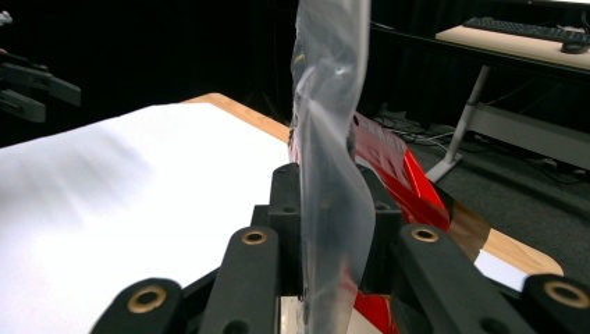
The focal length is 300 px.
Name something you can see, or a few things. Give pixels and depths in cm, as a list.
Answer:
- red packet [388, 160]: 17.0 cm

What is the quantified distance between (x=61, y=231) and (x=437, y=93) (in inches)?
81.85

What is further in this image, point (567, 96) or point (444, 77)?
point (444, 77)

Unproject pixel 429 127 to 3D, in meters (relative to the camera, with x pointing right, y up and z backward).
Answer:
(0.932, 0.276, -2.091)

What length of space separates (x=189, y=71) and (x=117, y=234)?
112.4cm

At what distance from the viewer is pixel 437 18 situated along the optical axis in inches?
67.91

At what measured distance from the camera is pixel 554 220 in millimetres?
1400

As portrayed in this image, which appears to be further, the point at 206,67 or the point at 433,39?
the point at 206,67

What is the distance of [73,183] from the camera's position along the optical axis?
0.47 m

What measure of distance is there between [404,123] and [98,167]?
1988 millimetres

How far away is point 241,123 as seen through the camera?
2.114ft

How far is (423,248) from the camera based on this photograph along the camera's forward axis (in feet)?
0.22

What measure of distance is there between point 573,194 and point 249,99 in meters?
1.79

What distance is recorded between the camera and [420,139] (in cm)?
193.9

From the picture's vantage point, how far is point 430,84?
196.0cm

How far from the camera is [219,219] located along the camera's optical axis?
1.365 feet

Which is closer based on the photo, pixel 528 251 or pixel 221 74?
pixel 528 251

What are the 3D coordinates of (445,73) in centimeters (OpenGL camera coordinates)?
(93.8, 58.3, -186.6)
